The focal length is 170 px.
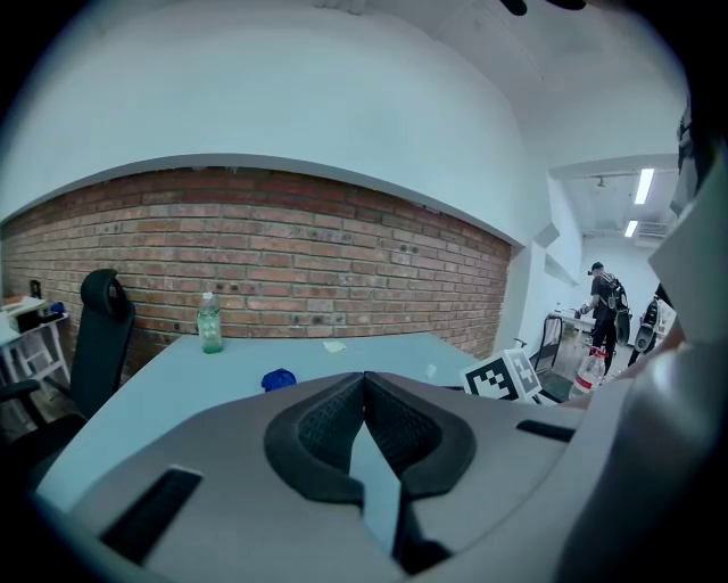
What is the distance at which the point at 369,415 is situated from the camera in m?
0.097

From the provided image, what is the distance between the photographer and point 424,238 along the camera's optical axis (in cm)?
87.6

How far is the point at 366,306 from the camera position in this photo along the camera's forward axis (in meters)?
0.813

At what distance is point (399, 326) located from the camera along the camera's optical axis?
2.962ft

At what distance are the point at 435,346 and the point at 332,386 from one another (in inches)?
32.43

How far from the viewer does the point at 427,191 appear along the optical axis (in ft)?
2.201

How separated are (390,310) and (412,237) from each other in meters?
0.392

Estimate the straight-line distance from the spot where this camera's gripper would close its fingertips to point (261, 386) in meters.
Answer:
0.460

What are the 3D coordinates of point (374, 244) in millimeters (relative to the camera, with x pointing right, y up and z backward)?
(48, 216, -776)

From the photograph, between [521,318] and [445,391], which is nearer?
[445,391]

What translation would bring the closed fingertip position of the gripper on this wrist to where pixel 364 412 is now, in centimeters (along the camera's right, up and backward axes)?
(-0.8, -2.8, 0.9)

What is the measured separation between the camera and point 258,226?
58.8 centimetres

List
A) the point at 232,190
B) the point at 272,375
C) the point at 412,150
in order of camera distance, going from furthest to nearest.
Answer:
the point at 412,150
the point at 232,190
the point at 272,375

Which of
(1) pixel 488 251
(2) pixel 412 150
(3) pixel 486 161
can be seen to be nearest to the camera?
(2) pixel 412 150

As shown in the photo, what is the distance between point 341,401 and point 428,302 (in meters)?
0.949

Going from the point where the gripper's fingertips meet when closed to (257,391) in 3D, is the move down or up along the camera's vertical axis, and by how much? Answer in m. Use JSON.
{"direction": "down", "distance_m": 0.214}

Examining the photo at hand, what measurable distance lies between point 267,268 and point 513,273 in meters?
1.795

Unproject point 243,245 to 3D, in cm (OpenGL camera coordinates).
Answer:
(-47.0, 17.8, -58.1)

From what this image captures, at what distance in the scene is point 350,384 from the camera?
0.301 feet

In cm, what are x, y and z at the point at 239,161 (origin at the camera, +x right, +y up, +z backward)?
(-43.9, 45.7, -43.8)

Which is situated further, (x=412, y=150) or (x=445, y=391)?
(x=412, y=150)

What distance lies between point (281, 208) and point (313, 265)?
0.265 meters

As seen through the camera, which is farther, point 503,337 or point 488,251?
point 503,337

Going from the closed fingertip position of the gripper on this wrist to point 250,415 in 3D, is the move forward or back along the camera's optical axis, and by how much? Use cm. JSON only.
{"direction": "back", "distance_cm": 5.7}

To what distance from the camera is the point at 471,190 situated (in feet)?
2.527

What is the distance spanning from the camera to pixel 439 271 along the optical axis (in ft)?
3.120

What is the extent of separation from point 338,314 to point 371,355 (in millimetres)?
236
